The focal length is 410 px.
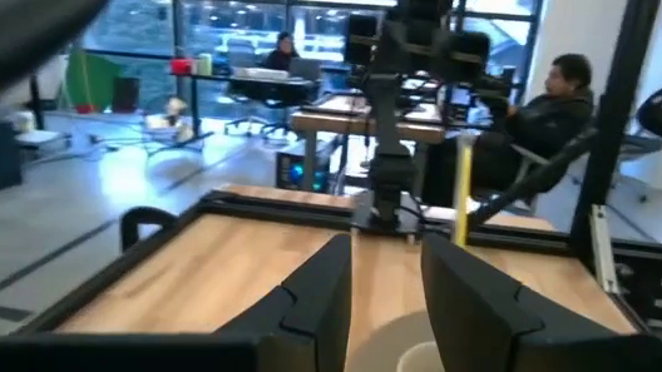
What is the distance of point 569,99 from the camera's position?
6.593 ft

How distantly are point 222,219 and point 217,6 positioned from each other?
15.026ft

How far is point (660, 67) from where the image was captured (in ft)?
11.672

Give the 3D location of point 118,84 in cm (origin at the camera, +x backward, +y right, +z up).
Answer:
(-501.0, -256.2, 122.9)

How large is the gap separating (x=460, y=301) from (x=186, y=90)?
16.893 feet

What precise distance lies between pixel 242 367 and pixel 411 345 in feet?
1.641

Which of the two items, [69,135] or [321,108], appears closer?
[321,108]

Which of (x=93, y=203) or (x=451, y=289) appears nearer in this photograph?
(x=451, y=289)

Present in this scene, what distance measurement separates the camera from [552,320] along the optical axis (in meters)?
0.060

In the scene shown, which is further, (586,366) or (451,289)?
(451,289)

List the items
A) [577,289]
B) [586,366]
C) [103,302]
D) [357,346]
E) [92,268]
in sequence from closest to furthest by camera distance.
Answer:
[586,366]
[357,346]
[103,302]
[577,289]
[92,268]

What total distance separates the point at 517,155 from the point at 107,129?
14.440 ft

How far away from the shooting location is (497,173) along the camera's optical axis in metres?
2.288

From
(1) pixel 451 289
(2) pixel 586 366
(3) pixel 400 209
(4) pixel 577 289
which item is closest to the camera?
(2) pixel 586 366

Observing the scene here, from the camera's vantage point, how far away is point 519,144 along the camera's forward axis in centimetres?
217.3

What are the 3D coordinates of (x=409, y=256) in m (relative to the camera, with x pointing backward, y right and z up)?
(-0.711, 0.139, -0.124)

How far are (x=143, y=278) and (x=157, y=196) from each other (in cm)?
290.3

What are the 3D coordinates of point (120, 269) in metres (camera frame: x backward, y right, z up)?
(-0.613, -0.309, -0.124)

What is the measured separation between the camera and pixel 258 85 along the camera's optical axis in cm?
434.4

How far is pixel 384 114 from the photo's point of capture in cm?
78.2

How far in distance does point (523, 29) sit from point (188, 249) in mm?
4308

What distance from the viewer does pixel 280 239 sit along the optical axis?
748 millimetres

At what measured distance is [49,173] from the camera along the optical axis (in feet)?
11.969
